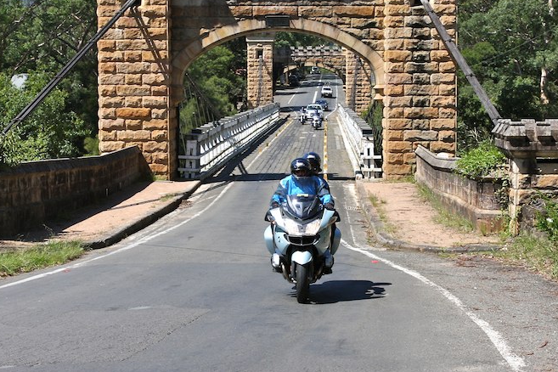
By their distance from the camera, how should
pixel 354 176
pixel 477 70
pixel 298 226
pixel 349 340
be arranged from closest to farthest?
pixel 349 340, pixel 298 226, pixel 354 176, pixel 477 70

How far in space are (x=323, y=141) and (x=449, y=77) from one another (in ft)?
67.8

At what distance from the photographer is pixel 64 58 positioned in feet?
153

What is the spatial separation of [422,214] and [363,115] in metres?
39.0

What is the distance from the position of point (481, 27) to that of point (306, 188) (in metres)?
41.0

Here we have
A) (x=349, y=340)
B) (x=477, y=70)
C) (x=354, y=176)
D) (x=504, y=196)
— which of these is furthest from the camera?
(x=477, y=70)

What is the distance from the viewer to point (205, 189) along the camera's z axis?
87.5 feet

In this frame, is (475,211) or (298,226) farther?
(475,211)

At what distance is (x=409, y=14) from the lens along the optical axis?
26789 mm

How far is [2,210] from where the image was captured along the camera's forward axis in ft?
52.4

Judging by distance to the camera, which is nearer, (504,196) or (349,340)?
(349,340)

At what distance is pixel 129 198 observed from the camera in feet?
77.1

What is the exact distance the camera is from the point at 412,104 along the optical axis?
27103 mm

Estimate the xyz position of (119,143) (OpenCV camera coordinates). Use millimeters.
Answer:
(-4684, -1260, 27509)

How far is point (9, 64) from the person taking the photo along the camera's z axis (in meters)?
46.0

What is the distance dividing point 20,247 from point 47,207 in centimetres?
372

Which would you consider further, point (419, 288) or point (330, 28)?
point (330, 28)

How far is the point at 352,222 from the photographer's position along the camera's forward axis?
64.4ft

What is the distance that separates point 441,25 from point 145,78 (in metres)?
8.59

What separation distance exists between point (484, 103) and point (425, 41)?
5870 millimetres

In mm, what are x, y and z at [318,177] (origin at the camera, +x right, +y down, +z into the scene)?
(449, -101, 10514)

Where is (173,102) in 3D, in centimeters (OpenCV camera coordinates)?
(-314, -249, 2789)

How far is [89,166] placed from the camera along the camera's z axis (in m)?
21.2
